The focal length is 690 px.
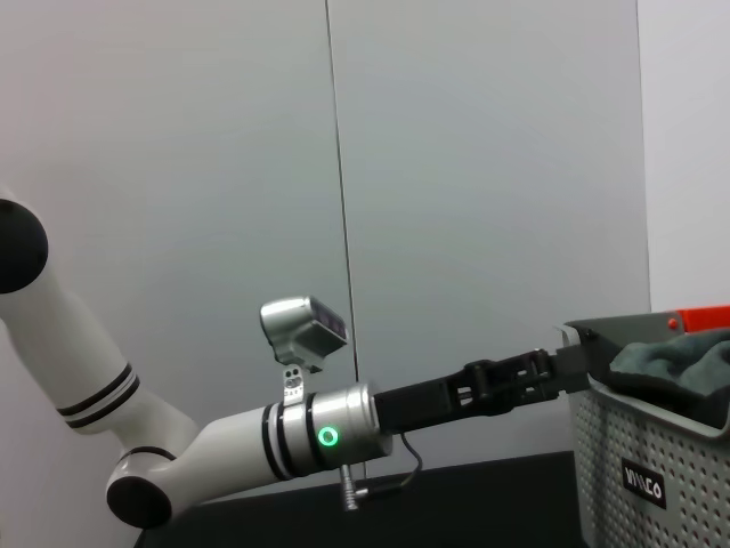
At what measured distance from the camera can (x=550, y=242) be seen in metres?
0.870

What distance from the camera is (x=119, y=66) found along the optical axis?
80.4 cm

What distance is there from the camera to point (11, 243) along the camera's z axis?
0.434m

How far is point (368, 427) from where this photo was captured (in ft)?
1.534

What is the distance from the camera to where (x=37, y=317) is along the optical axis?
45.5 cm

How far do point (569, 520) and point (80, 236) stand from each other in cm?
60.4

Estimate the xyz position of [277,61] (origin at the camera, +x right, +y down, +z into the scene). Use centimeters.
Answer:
(-11.3, -25.7, 83.0)

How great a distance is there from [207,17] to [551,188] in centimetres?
46.5

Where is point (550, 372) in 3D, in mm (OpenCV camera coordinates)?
(121, 66, 472)

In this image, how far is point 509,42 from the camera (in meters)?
0.864

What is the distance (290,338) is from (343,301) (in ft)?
1.126

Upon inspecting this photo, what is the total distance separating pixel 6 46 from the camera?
786 mm

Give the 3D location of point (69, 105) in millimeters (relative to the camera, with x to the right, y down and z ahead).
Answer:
(-346, -194, 797)

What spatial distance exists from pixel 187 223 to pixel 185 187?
4.2 centimetres

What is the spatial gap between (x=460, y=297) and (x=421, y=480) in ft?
0.732

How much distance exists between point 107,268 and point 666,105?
27.05 inches

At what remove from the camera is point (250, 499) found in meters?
0.807

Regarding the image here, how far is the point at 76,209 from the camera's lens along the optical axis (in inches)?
31.47
